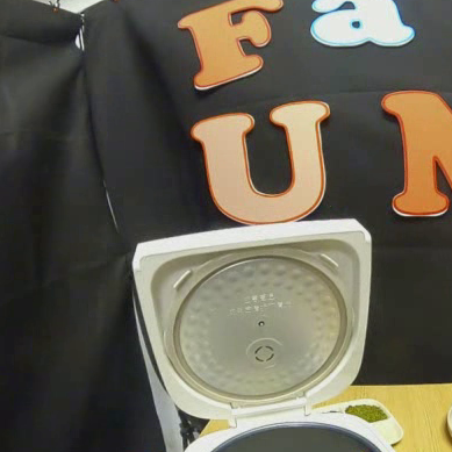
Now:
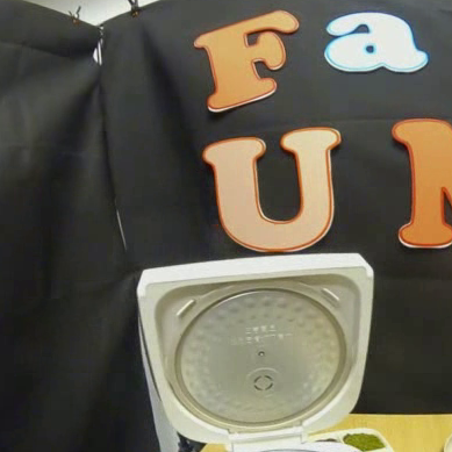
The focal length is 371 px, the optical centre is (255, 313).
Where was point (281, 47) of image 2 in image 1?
[266, 24]
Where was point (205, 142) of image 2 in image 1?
[192, 120]
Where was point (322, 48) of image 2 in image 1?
[308, 25]
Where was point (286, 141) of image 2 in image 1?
[275, 115]
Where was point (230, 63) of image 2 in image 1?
[215, 42]
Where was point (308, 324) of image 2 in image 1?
[307, 292]
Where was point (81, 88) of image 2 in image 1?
[65, 74]
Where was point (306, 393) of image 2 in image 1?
[308, 363]
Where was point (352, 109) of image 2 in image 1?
[341, 83]
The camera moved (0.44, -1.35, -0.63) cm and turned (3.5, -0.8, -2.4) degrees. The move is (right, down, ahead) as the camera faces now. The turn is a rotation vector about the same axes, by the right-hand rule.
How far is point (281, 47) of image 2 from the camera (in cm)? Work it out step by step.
In image 1: (266, 24)
Lens distortion: too large to triangulate
Estimated depth ≈ 72.7 cm
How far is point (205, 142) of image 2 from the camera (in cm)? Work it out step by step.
In image 1: (192, 120)
Lens distortion: too large to triangulate
Estimated depth ≈ 90.1 cm
